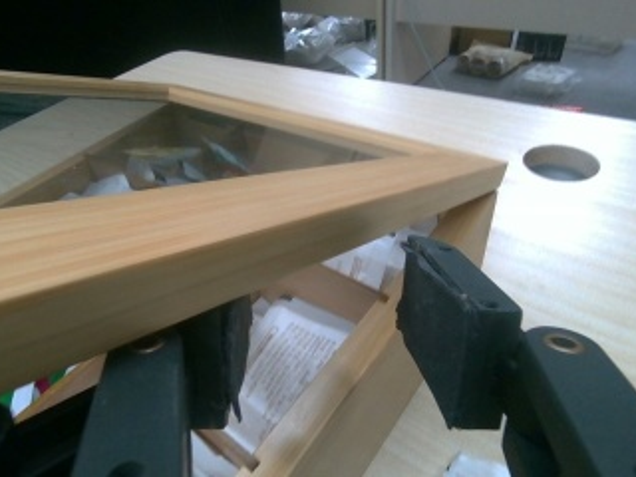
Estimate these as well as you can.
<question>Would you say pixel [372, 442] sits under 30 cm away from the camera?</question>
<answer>Yes</answer>
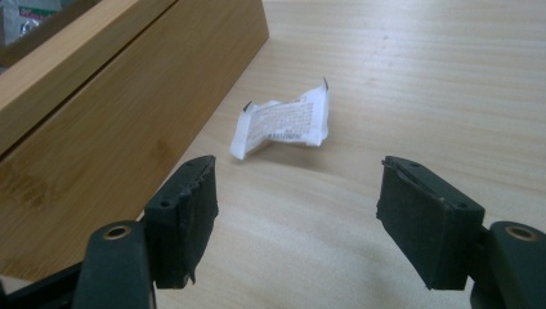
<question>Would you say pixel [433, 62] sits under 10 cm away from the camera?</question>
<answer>No</answer>
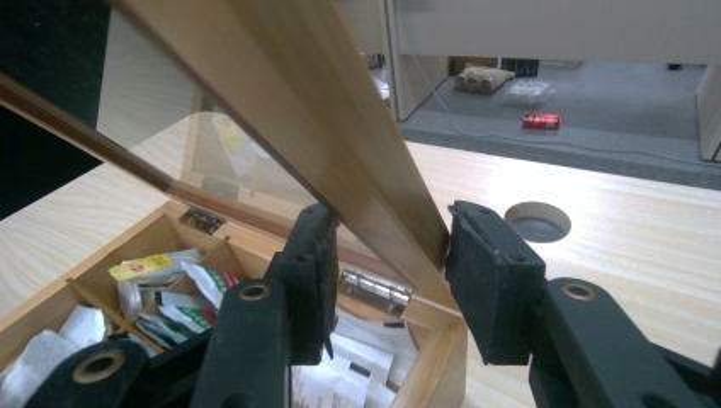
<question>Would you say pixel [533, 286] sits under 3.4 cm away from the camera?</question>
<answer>No</answer>
